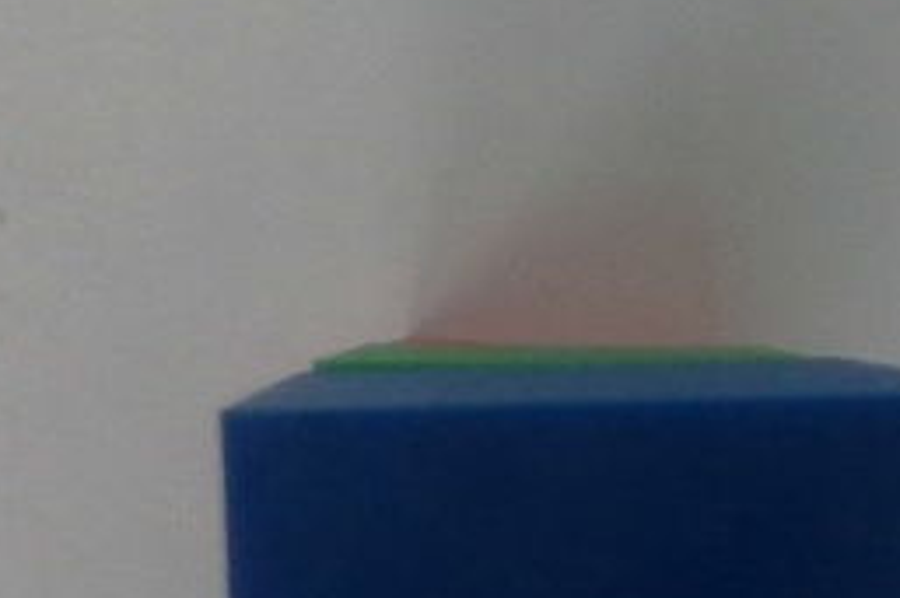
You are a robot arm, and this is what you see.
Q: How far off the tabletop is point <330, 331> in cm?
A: Relative to the tabletop, the height of point <330, 331> is 0.0 cm.
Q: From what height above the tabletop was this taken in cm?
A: The lens's height over the tabletop is 25.1 cm.
